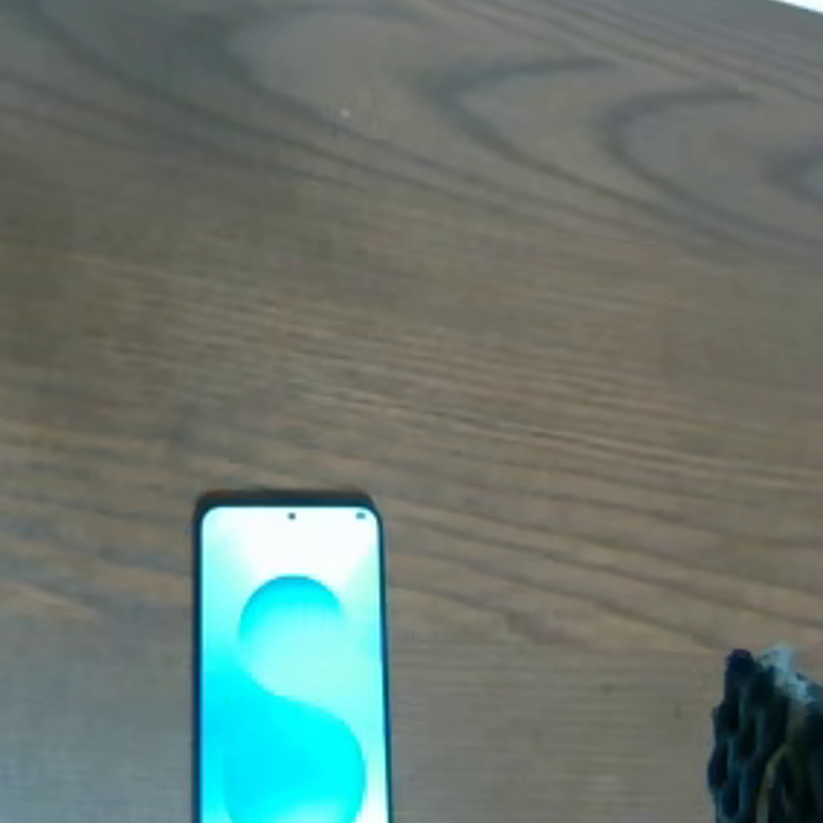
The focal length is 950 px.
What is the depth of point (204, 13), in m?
0.416
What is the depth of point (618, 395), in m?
0.432
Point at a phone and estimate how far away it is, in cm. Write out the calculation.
Location: (291, 682)
Edges: (195, 698), (386, 698)
Size in the image = 386 − 195 = 191 px
Real size ≈ 7.3 cm
Depth = focal length × real size / size in the image = 950 × 7.3 / 191 = 36.3 cm
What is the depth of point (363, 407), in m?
0.396
